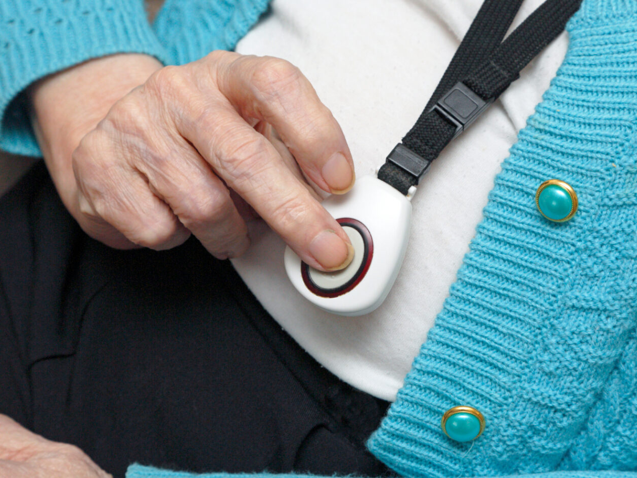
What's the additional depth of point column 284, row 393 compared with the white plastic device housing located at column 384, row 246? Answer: approx. 2 inches
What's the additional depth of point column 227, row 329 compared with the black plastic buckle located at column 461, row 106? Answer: approx. 2 inches
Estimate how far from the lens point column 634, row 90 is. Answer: approx. 10 inches
